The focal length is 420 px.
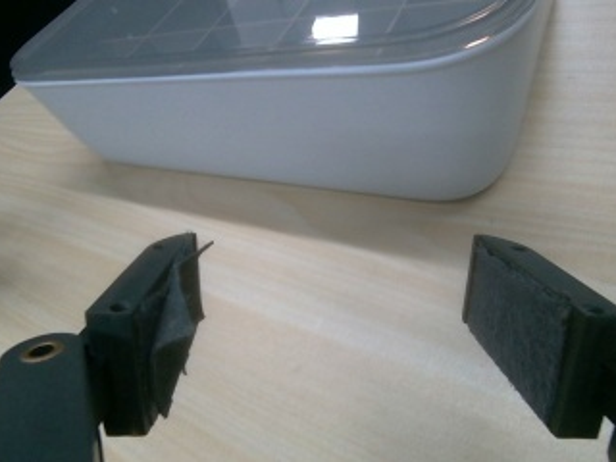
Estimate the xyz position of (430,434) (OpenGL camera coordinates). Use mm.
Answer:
(44, -74, -153)

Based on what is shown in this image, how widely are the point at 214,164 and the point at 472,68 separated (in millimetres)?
161

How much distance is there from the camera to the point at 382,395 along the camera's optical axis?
0.17 metres

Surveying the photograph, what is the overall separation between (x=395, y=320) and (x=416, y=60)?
0.340ft

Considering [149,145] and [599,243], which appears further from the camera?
[149,145]

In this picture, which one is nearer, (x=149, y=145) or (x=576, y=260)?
(x=576, y=260)

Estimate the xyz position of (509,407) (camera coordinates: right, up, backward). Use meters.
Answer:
(0.071, -0.063, -0.150)

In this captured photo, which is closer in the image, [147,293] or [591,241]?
[147,293]

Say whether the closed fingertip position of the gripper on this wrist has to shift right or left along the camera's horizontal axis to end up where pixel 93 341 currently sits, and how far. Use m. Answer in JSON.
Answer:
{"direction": "left", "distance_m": 0.040}

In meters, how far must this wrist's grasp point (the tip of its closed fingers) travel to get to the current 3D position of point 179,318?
0.05

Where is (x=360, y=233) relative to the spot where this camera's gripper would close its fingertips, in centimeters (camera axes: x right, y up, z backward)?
(2.1, 0.5, -9.9)

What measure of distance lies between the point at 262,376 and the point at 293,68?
0.13m

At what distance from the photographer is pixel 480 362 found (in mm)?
162

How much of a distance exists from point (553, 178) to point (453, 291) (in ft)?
0.25

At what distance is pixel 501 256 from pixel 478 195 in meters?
0.13

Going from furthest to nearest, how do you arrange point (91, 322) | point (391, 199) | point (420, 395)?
point (391, 199), point (420, 395), point (91, 322)

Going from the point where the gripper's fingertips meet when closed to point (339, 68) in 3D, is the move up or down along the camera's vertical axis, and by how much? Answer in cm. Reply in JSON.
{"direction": "up", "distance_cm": 6.7}

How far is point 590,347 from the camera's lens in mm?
68

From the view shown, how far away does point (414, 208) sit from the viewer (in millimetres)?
211

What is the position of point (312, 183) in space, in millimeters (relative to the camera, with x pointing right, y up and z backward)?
(2, 26, -234)

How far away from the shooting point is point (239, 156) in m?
0.24

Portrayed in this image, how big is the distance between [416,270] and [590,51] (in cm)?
16.8

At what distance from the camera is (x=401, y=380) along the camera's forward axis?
166 mm

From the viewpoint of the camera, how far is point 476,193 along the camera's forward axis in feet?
0.66

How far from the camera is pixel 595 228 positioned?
17.9 centimetres

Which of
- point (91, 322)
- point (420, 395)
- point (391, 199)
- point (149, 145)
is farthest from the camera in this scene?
point (149, 145)

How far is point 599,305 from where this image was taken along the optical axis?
69 mm
